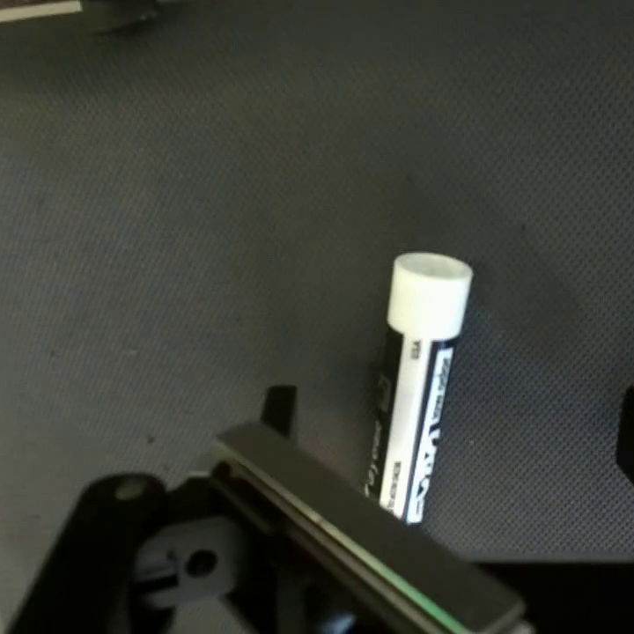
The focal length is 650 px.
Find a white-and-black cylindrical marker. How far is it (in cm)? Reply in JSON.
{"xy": [432, 276], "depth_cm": 15.6}
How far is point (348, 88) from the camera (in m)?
0.160
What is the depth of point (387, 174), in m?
0.166
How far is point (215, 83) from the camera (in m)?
0.166
